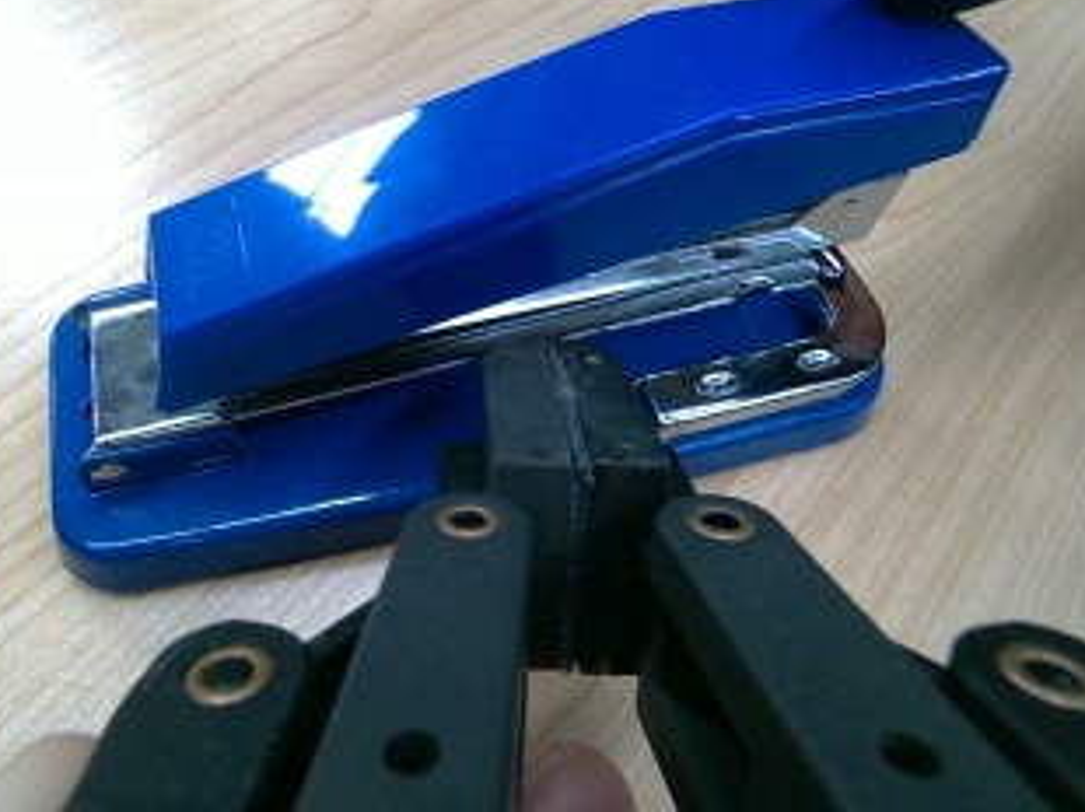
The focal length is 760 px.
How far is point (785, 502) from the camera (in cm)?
12.2
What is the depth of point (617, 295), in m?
0.114
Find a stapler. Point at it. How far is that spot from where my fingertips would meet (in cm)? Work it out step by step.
Where the fingertips would meet: at (537, 406), depth ≈ 11.2 cm
Stapler: at (614, 201), depth ≈ 8.8 cm
Forward = object depth - fingertip depth = 8.8 - 11.2 = -2.4 cm
Right of the fingertips ≈ 0.7 cm
Down from the fingertips ≈ -2.4 cm
Distance = sqrt(forward^2 + right^2 + down^2) = sqrt((-2.4)^2 + 0.7^2 + (-2.4)^2) = 3.5 cm
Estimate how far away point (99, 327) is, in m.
0.112
